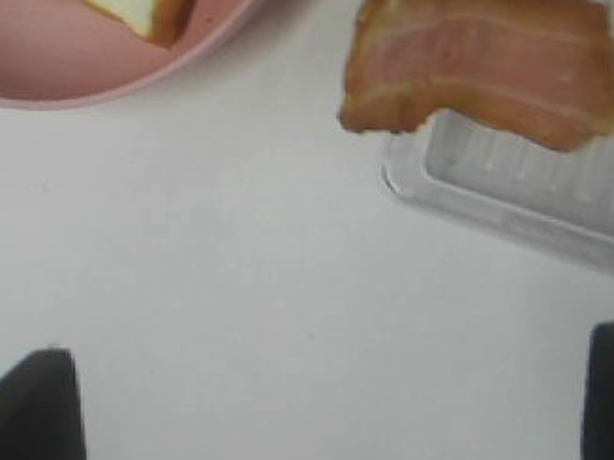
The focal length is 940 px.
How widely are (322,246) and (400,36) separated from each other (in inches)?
4.01

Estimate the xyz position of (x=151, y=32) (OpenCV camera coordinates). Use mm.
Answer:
(-53, -67, 313)

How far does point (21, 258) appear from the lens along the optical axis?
35.5 cm

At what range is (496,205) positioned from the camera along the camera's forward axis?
1.023 ft

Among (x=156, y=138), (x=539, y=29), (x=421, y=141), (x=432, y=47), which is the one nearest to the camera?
(x=432, y=47)

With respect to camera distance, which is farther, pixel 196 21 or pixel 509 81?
pixel 196 21

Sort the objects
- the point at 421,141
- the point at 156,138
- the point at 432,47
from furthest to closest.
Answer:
the point at 156,138, the point at 421,141, the point at 432,47

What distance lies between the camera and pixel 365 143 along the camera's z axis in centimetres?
32.2

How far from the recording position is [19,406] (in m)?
0.10

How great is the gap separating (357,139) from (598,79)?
8.1cm

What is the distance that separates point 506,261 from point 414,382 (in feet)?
0.17

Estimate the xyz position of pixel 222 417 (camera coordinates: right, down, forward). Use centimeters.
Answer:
(-3.0, 6.6, 33.9)

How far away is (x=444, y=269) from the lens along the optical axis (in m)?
0.32

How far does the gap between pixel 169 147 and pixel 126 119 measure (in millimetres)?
20

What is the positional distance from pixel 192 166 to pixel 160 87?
0.03m

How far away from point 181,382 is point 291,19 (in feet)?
0.44

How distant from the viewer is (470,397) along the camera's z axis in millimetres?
317

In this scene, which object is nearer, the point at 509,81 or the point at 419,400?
the point at 509,81

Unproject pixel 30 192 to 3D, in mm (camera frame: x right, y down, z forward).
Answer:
(-103, -14, 353)

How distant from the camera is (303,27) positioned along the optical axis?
32.5cm

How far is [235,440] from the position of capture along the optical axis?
0.34 metres

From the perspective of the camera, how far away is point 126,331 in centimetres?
34.6

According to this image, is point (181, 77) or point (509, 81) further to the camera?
point (181, 77)
